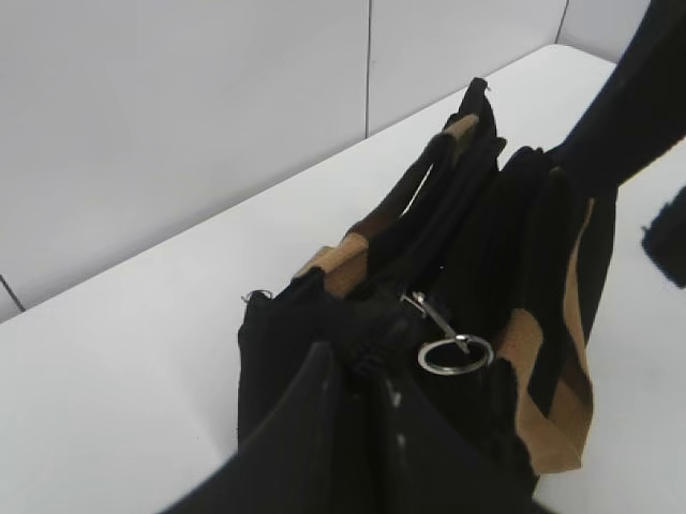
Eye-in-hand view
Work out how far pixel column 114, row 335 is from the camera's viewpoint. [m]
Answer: Approx. 0.431 m
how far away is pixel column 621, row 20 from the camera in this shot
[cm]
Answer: Approx. 76.7 cm
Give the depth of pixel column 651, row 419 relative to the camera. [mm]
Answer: Approx. 363 mm
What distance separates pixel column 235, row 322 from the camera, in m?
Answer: Approx. 0.438 m
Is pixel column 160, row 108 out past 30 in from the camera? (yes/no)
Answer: No
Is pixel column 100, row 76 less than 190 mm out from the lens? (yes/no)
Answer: No
